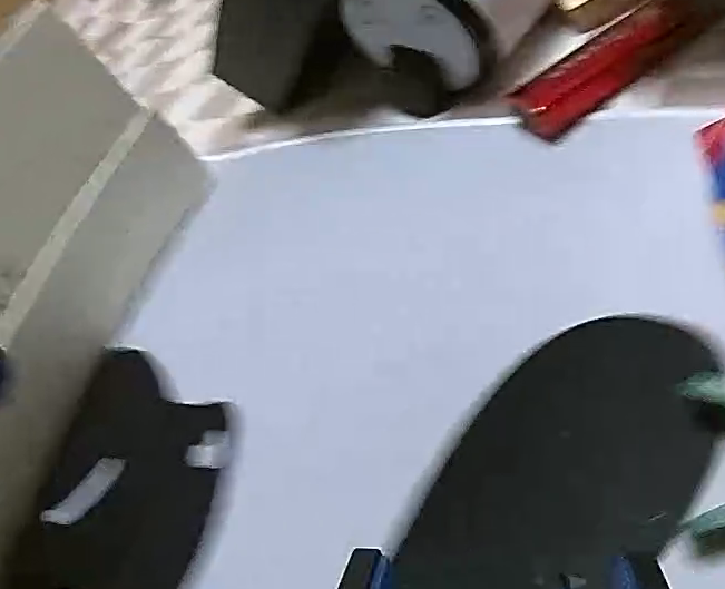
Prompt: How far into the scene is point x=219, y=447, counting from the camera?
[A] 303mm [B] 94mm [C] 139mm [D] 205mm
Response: [D]

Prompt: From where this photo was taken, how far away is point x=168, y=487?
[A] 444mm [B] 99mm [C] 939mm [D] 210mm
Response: [D]

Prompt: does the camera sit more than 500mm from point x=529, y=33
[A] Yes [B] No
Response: [B]

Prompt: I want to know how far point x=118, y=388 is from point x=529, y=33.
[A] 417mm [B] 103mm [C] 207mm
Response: [C]

